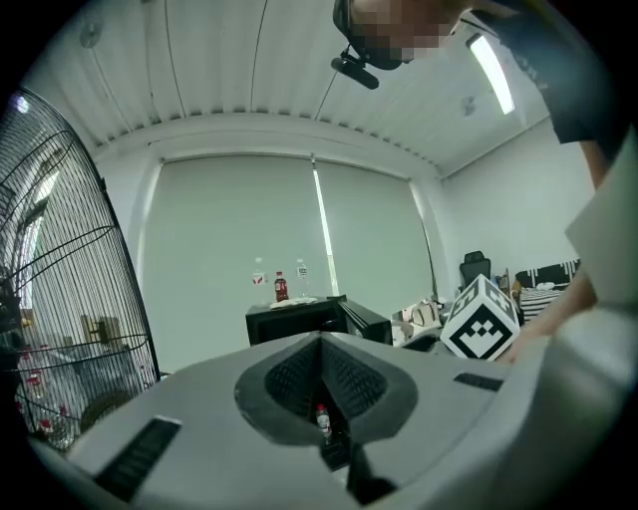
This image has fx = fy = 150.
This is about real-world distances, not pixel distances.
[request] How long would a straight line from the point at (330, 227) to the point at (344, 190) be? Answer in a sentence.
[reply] From the point at (330, 227) to the point at (344, 190) it is 0.55 metres.
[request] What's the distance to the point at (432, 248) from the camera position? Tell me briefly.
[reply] The depth of the point at (432, 248) is 2.02 metres.
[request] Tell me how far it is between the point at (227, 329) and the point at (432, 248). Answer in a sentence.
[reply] The distance of the point at (227, 329) from the point at (432, 248) is about 2.80 metres.
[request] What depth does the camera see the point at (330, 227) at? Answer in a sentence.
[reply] The range from the camera to the point at (330, 227) is 1.52 metres.
